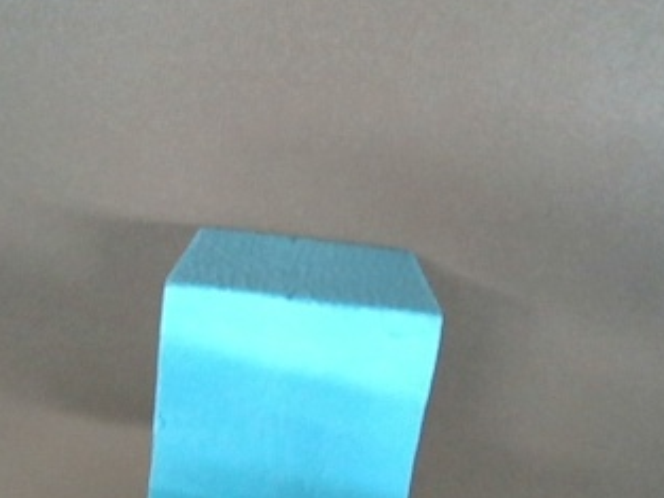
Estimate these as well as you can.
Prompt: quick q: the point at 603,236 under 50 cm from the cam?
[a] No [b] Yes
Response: b

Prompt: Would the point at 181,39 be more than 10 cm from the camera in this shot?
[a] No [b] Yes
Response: b

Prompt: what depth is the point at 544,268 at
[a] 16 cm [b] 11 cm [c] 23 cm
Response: c

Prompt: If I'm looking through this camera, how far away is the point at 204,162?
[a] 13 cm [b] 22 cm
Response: b

